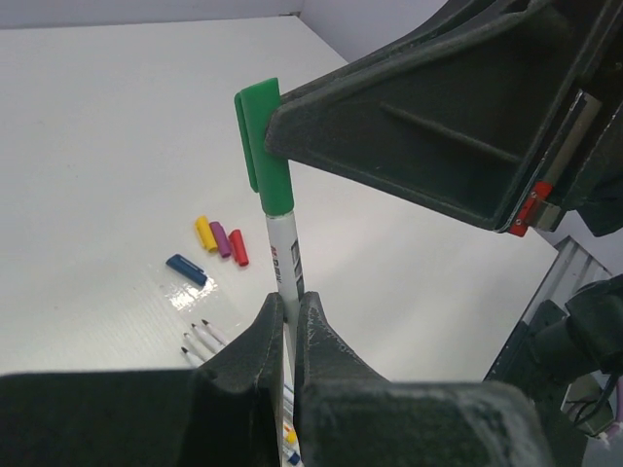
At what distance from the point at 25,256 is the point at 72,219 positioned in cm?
5.2

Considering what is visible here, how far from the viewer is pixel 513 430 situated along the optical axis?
0.034 m

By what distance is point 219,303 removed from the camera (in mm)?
366

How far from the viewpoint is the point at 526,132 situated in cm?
11.6

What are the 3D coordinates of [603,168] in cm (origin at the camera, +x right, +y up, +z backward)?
(9.1, 2.2, -11.9)

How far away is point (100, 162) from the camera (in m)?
0.409

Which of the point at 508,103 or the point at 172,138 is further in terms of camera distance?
the point at 172,138

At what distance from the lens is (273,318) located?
114 mm

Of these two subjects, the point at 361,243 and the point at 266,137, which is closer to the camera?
the point at 266,137

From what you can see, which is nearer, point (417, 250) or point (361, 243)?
point (361, 243)

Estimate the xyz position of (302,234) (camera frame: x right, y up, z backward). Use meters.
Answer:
(-0.017, 0.002, -0.455)

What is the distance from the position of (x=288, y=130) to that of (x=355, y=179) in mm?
25

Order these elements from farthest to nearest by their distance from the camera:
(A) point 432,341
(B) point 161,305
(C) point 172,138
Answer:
1. (C) point 172,138
2. (A) point 432,341
3. (B) point 161,305

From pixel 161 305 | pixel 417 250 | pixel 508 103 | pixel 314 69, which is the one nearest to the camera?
pixel 508 103

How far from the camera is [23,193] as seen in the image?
0.357m

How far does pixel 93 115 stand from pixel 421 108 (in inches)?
18.05

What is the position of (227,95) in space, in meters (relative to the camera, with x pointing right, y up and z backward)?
(-0.133, 0.210, -0.561)

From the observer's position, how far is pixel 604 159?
118mm

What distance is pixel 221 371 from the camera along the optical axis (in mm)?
77

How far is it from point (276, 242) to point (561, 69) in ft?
0.331

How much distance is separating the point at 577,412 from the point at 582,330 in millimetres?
126

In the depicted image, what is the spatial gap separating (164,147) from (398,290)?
1.089 ft

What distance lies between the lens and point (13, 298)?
30.2 centimetres
